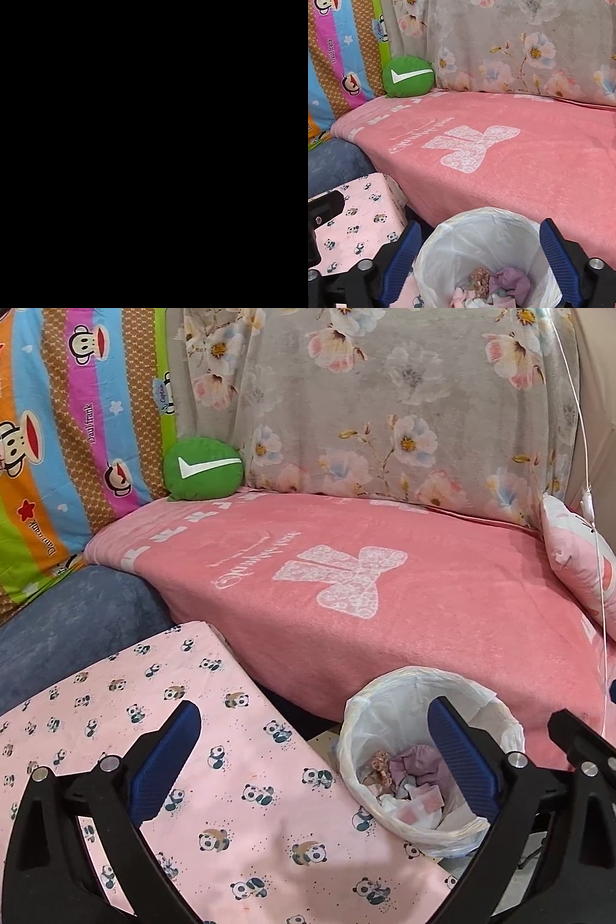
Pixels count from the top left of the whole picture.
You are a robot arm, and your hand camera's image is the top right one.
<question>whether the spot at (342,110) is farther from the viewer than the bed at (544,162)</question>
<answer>Yes</answer>
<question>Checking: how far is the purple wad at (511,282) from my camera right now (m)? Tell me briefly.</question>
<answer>0.379 m, roughly.</answer>
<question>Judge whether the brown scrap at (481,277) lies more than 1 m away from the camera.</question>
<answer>No</answer>
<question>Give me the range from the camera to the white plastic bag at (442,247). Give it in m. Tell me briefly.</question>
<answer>Looks like 0.361 m.</answer>
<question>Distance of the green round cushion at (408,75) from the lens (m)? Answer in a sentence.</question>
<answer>It's about 1.211 m away.</answer>
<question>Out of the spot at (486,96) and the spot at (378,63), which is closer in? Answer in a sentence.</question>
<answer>It's the spot at (486,96).</answer>
